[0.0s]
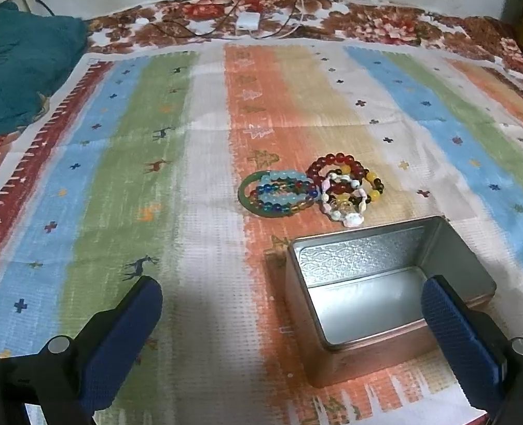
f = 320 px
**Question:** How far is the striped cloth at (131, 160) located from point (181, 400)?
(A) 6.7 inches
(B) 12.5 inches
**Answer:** B

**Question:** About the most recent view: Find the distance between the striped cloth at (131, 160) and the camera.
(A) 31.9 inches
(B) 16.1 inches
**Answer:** B

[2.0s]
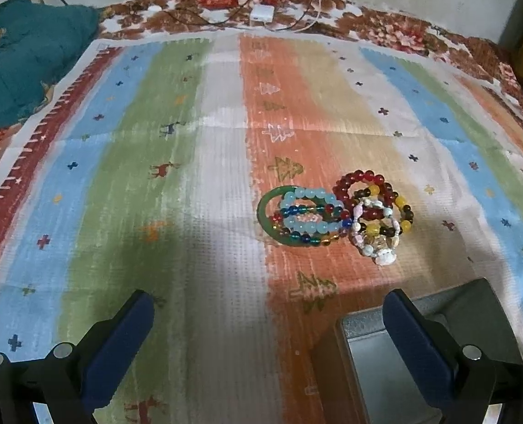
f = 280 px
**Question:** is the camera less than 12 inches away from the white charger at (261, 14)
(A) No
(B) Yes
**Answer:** A

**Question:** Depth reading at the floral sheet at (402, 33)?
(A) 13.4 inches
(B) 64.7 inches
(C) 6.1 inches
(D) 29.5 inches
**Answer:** D

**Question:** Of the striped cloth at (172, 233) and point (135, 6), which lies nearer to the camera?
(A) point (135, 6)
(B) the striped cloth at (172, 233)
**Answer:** B

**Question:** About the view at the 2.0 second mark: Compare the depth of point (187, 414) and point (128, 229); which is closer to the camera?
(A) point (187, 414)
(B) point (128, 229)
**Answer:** A

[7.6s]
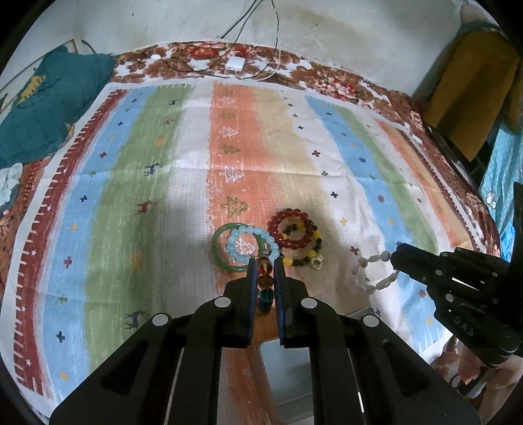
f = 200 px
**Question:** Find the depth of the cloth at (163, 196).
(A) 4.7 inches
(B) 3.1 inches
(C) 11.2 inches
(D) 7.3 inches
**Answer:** C

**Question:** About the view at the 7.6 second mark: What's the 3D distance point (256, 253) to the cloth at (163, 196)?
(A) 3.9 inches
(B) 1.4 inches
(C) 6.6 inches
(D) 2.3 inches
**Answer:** C

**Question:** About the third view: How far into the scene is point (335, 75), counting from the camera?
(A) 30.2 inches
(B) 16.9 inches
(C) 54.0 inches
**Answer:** A

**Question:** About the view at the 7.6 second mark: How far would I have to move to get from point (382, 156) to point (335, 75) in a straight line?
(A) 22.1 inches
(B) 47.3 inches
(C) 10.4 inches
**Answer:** A

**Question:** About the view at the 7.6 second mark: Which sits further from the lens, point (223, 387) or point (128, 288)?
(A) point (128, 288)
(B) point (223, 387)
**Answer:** A

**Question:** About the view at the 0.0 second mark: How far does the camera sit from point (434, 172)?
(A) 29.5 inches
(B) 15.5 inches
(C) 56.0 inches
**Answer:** B

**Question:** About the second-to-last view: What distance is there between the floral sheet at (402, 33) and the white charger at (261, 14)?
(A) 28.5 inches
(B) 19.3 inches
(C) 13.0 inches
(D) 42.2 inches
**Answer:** B

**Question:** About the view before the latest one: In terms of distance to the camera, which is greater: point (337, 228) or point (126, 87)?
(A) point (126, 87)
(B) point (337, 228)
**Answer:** A

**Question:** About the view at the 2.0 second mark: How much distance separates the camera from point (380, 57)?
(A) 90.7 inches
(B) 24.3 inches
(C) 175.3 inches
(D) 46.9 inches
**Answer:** B

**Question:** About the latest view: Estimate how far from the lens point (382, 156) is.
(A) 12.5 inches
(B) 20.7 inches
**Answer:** B

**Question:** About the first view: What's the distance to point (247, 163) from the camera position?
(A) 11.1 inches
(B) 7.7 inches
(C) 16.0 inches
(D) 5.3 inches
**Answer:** C

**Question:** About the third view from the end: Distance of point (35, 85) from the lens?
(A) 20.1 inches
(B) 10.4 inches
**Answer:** A

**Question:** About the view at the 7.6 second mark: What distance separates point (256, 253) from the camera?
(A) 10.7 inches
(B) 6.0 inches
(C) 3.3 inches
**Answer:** A

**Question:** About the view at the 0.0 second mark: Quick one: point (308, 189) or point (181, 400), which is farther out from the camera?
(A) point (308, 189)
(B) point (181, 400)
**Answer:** A

